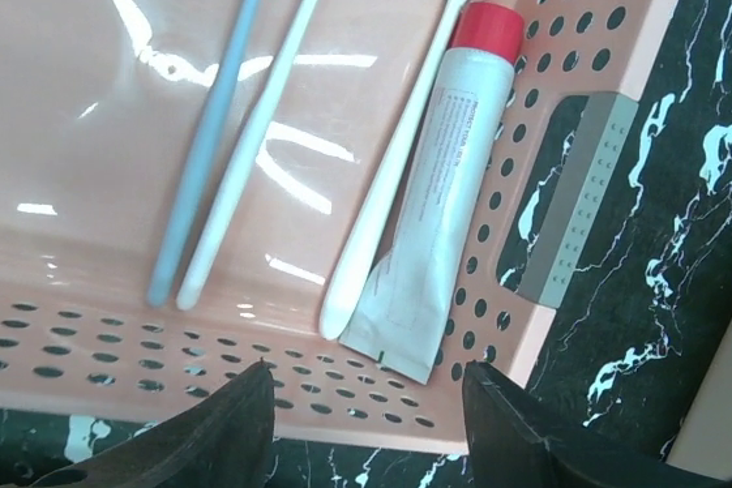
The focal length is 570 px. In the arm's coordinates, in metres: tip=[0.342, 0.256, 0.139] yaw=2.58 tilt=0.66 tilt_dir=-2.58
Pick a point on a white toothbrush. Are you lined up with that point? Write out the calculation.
White toothbrush: at (386, 178)
Going straight down, the gripper lands at: (274, 270)
Gap right in the image ≈ 0.050 m
Gap up in the image ≈ 0.040 m
Image right, in the arm's axes = (cos(yaw), sin(yaw)) = (cos(2.58), sin(2.58)) = (-0.846, 0.533)
Image up, in the arm's axes = (-sin(yaw), cos(yaw)) = (-0.533, -0.846)
Move = gap right × image right + gap up × image up = 0.050 × (-0.846, 0.533) + 0.040 × (-0.533, -0.846) = (-0.064, -0.007) m
New position = tip + move = (0.342, 0.256) + (-0.064, -0.007) = (0.278, 0.249) m
Distance to move = √((-0.064)² + (-0.007)²) = 0.064 m
Lined up (within 0.02 m)? 0.064 ≥ 0.02, so no
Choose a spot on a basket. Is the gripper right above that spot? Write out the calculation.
Basket: at (84, 341)
Going straight down, the gripper lands at: (274, 270)
Gap right in the image ≈ -0.073 m
Gap up in the image ≈ -0.009 m
Image right, in the arm's axes = (cos(yaw), sin(yaw)) = (cos(2.58), sin(2.58)) = (-0.846, 0.533)
Image up, in the arm's axes = (-sin(yaw), cos(yaw)) = (-0.533, -0.846)
Move = gap right × image right + gap up × image up = -0.073 × (-0.846, 0.533) + (-0.009) × (-0.533, -0.846) = (0.067, -0.031) m
New position = tip + move = (0.342, 0.256) + (0.067, -0.031) = (0.409, 0.225) m
Distance to move = √(0.067² + (-0.031)²) = 0.074 m
Lined up (within 0.02 m)? 0.074 ≥ 0.02, so no
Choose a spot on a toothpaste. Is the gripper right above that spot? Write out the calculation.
Toothpaste: at (433, 217)
Going straight down, the gripper lands at: (274, 270)
Gap right in the image ≈ 0.064 m
Gap up in the image ≈ 0.025 m
Image right, in the arm's axes = (cos(yaw), sin(yaw)) = (cos(2.58), sin(2.58)) = (-0.846, 0.533)
Image up, in the arm's axes = (-sin(yaw), cos(yaw)) = (-0.533, -0.846)
Move = gap right × image right + gap up × image up = 0.064 × (-0.846, 0.533) + 0.025 × (-0.533, -0.846) = (-0.067, 0.013) m
New position = tip + move = (0.342, 0.256) + (-0.067, 0.013) = (0.275, 0.269) m
Distance to move = √((-0.067)² + 0.013²) = 0.068 m
Lined up (within 0.02 m)? 0.068 ≥ 0.02, so no
